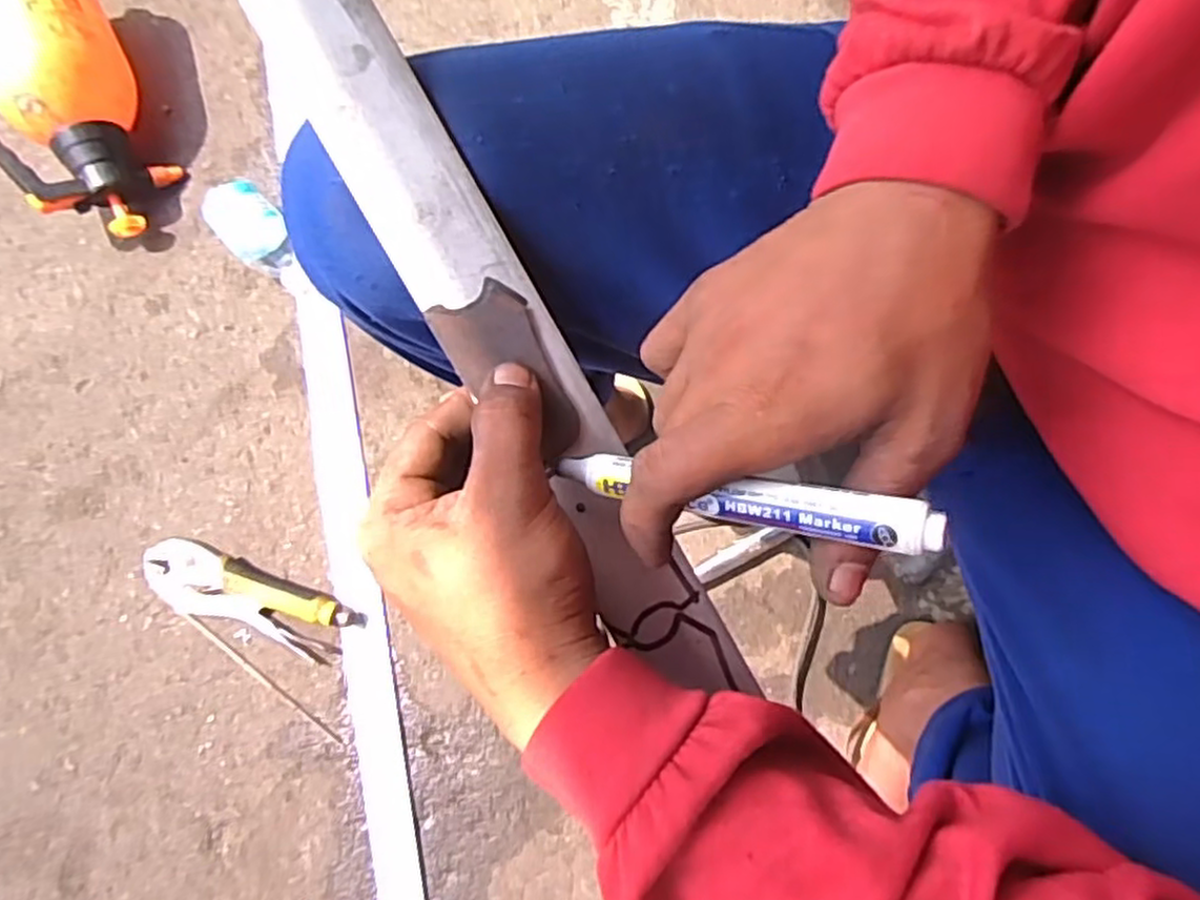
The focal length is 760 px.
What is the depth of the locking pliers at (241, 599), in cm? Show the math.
Edge pixels: (158, 542), (363, 626)
Real size across the view ≈ 20.9 cm
Apparent size = sqrt((363 - 158)^2 + (626 - 542)^2) = 222 px
Depth = focal length * real size / apparent size = 760 * 20.9 / 222 = 71.5 cm
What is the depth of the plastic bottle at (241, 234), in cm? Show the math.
Edge pixels: (212, 187), (286, 266)
Real size across the view ≈ 11.2 cm
Apparent size = sqrt((286 - 212)^2 + (266 - 187)^2) = 108 px
Depth = focal length * real size / apparent size = 760 * 11.2 / 108 = 78.8 cm
